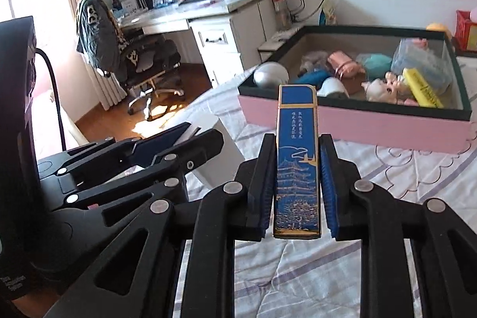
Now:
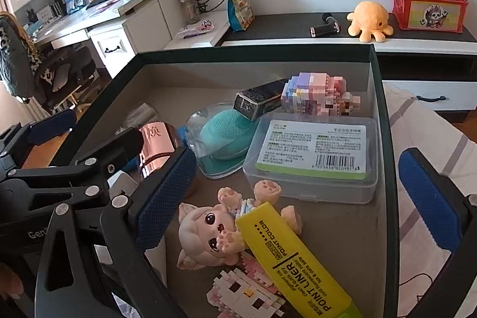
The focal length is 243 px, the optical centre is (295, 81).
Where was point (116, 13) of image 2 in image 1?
[225, 10]
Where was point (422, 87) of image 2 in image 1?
hidden
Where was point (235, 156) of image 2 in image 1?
[384, 70]
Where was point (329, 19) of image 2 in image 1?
hidden
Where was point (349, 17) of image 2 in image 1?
hidden
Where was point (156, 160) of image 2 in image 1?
[349, 64]
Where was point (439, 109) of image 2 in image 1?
out of view
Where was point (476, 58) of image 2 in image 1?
out of view
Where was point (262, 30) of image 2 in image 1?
hidden
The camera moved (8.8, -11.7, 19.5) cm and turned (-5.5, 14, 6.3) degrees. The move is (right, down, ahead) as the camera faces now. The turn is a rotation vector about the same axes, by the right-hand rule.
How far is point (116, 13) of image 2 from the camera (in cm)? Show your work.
Same point in image 1: (225, 10)
Lens distortion: too large to triangulate
Depth: about 75.2 cm
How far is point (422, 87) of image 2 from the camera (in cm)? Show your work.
Same point in image 1: hidden, so can't triangulate
Depth: about 93.5 cm
